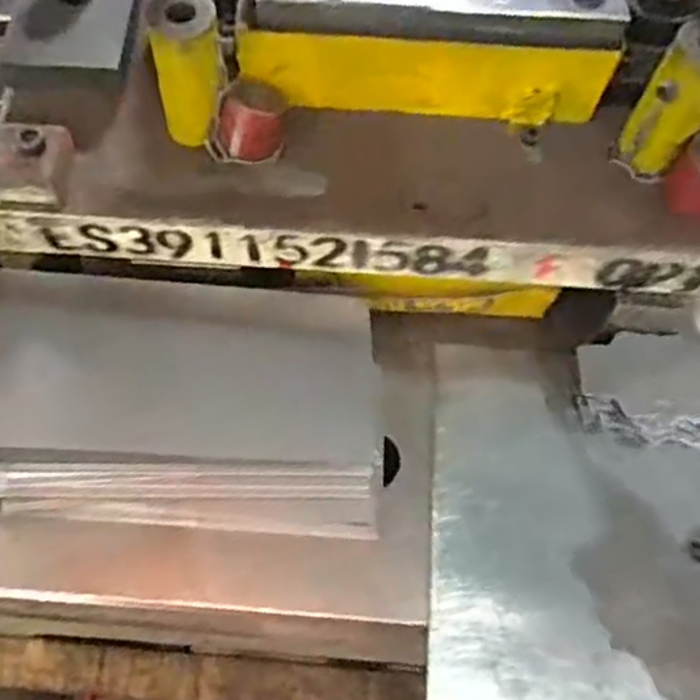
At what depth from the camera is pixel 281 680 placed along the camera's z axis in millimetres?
1216

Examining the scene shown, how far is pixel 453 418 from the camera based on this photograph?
62.6 cm

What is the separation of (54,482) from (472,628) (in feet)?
0.96

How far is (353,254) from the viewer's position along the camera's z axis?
0.54 meters

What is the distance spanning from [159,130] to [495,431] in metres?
0.32

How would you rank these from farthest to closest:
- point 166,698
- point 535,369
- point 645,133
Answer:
point 166,698
point 535,369
point 645,133

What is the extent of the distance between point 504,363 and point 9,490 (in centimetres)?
36.3

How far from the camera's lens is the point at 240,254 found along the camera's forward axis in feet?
1.80

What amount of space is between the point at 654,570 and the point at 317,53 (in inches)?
16.29

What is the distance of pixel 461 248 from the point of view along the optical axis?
534 mm

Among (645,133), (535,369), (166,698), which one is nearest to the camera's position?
(645,133)

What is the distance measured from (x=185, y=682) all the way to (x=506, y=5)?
3.399 ft

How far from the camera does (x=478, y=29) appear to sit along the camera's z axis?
1.663 feet

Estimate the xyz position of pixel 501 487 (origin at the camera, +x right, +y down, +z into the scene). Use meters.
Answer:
(0.109, 0.100, 0.616)

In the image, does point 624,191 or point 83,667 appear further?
point 83,667

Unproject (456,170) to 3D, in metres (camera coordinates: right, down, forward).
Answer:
(0.067, -0.115, 0.531)

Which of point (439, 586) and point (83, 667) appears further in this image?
point (83, 667)

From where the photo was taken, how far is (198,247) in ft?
1.74

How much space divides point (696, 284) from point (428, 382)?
0.20 meters

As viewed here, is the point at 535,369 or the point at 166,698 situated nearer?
the point at 535,369

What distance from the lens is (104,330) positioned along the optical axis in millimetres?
543

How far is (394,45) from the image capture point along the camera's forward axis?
0.52 metres

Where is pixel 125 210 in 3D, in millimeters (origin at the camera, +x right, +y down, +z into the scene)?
(-146, -91, 527)
